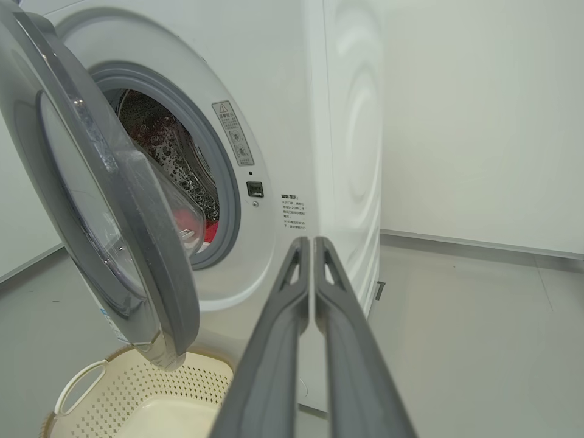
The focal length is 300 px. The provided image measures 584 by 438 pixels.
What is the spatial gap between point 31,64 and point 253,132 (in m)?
0.189

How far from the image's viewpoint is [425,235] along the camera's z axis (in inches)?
38.15

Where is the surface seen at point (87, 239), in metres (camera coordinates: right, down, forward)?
(-0.366, 0.037, 0.544)

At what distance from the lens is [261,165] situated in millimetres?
374

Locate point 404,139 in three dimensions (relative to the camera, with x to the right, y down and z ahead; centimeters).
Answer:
(31.7, -22.4, 86.0)

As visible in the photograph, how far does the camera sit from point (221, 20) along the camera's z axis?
301 millimetres

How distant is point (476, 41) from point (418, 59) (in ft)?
0.419

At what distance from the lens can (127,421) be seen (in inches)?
22.23

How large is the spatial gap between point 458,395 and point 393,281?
387mm

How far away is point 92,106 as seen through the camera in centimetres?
22.3

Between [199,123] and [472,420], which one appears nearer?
[199,123]

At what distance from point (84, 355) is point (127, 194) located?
2.612 ft

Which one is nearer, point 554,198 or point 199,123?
point 199,123

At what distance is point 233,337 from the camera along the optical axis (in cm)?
53.6

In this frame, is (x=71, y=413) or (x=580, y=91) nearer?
(x=71, y=413)

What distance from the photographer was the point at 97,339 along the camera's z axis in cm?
83.0

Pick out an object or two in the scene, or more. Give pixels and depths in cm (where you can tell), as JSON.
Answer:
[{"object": "dimpled drum", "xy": [160, 140]}, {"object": "grey rubber ring", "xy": [228, 183]}, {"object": "washing machine", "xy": [336, 121], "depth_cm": 36.2}]

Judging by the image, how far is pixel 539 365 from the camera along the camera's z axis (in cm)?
60.7
